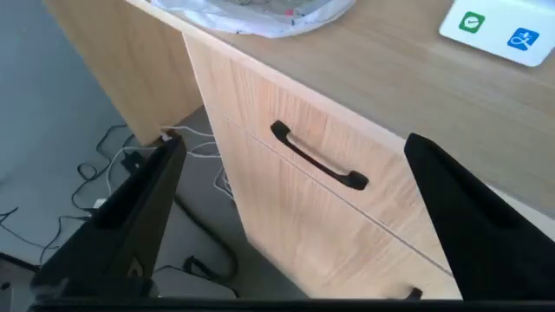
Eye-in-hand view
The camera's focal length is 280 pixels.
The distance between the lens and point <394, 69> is 9.1 inches.
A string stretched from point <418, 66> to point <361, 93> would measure 2.4 inches.
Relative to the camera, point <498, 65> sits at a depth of 9.2 inches.
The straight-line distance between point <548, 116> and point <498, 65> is 2.2 inches.
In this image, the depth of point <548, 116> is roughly 8.1 inches.
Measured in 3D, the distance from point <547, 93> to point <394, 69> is 4.6 inches.
